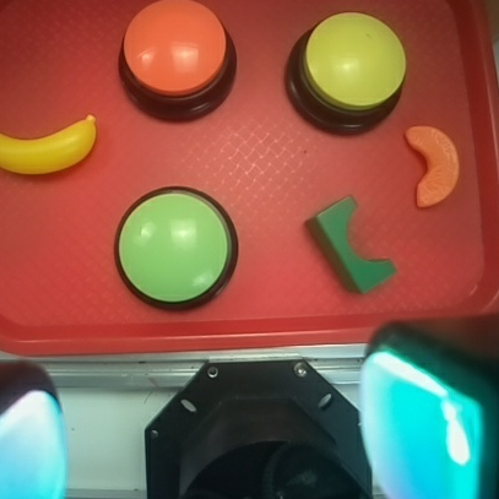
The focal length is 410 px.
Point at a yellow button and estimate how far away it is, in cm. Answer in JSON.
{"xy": [354, 57], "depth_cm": 24.7}
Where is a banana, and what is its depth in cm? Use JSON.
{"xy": [60, 150], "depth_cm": 25.9}
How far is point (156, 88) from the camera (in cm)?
24.9
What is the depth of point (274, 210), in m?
0.267
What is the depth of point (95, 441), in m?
0.261
